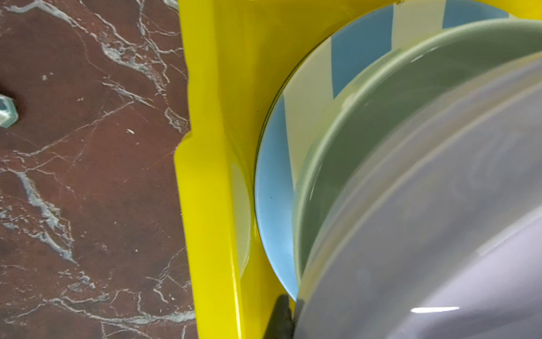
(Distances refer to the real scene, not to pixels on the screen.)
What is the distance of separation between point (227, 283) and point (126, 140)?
0.132 meters

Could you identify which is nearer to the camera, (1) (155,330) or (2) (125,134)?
(2) (125,134)

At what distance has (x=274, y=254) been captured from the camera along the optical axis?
0.197 m

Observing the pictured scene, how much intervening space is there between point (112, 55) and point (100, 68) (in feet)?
0.036

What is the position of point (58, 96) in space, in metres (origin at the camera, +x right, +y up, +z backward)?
(-0.136, 0.046, -0.219)

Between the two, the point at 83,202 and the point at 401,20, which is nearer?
the point at 401,20

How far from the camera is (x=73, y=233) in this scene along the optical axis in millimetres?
246

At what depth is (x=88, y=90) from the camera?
0.217 metres

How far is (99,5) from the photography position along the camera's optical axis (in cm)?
20.2

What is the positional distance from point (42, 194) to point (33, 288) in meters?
0.067

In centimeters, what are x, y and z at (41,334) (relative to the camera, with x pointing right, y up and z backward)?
(-16.4, -10.9, -26.9)

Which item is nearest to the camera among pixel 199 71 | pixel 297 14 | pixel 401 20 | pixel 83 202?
pixel 199 71

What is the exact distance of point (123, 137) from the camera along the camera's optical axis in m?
0.226

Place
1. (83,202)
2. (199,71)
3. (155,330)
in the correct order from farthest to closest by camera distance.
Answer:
1. (155,330)
2. (83,202)
3. (199,71)

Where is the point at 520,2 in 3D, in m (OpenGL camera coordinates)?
(0.173, 0.107, -0.190)

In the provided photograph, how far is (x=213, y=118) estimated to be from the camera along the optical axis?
0.406 ft

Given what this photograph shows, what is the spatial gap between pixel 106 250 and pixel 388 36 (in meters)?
0.233

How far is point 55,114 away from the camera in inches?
8.74

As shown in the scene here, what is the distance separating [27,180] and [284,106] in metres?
0.185

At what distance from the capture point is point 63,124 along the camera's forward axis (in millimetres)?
224

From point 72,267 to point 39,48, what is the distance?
142mm

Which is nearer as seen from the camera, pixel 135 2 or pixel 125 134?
pixel 135 2

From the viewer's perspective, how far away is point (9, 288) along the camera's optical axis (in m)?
0.258
